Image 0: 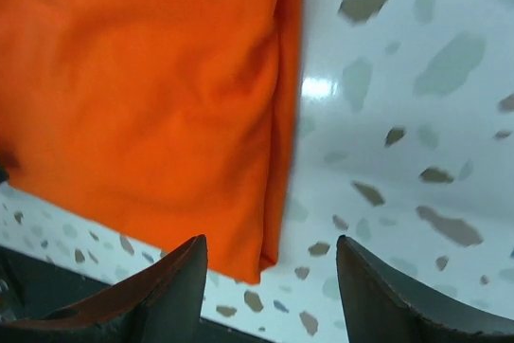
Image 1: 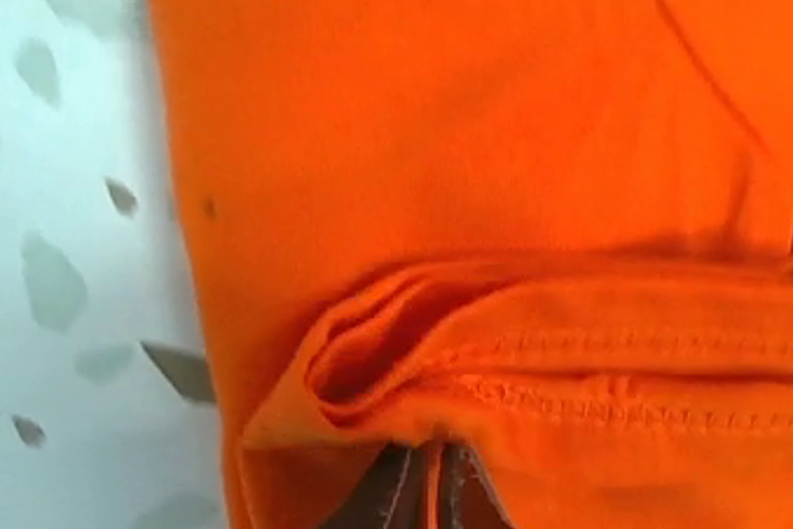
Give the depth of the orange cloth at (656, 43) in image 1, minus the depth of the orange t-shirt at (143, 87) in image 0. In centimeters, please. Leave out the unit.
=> -4.0
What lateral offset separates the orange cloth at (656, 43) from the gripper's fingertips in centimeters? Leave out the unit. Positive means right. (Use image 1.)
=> +3.6
